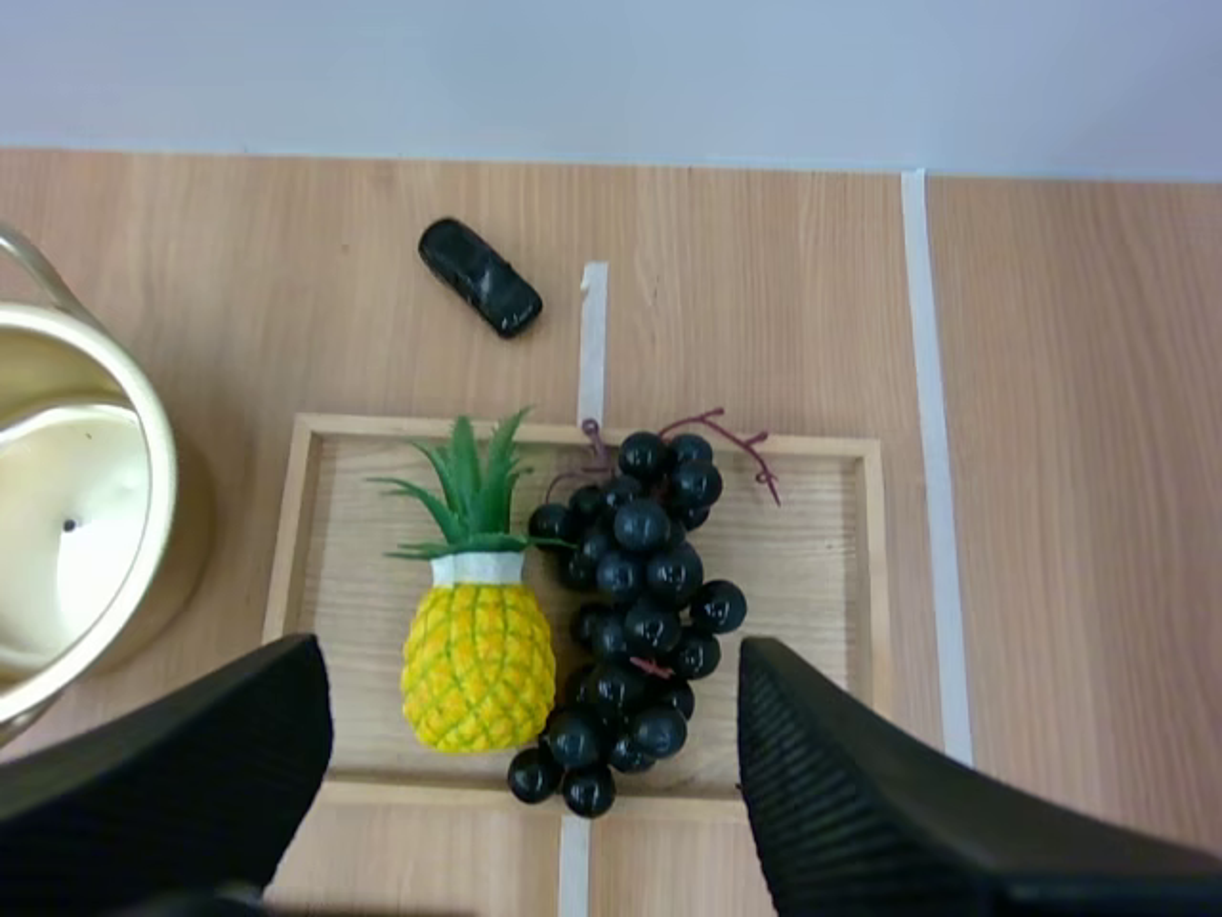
Let's figure out how wide the small black toy car @ 464,262 is.

26 millimetres.

Give me the range from the camera to the wooden tray @ 808,558.

331 millimetres.

From end to end, how long is the small black toy car @ 464,262?

68 millimetres.

Which of the two, the small black toy car @ 464,262 or the toy pineapple @ 478,682, is further from the camera?

The small black toy car.

